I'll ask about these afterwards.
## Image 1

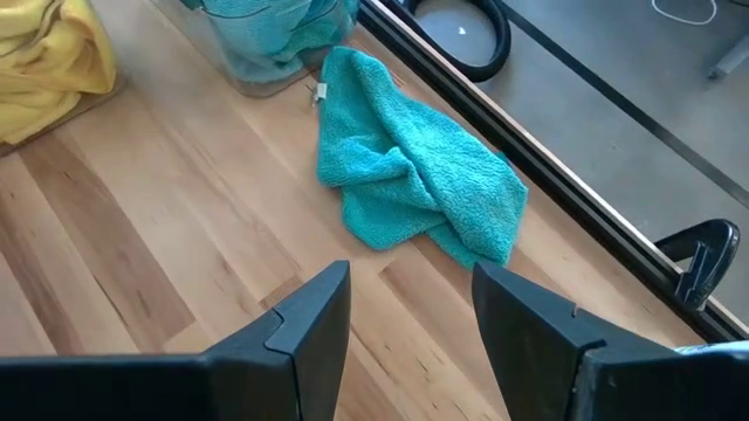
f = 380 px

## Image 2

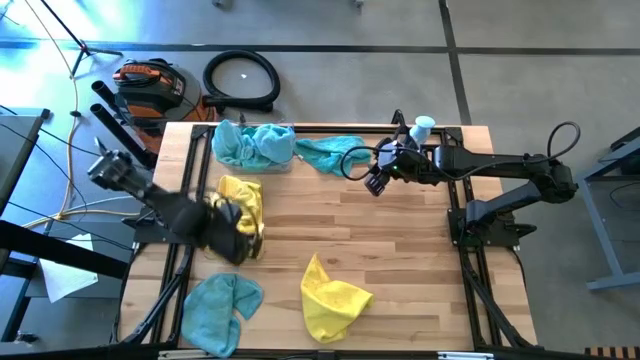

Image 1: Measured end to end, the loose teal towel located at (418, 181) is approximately 23 centimetres.
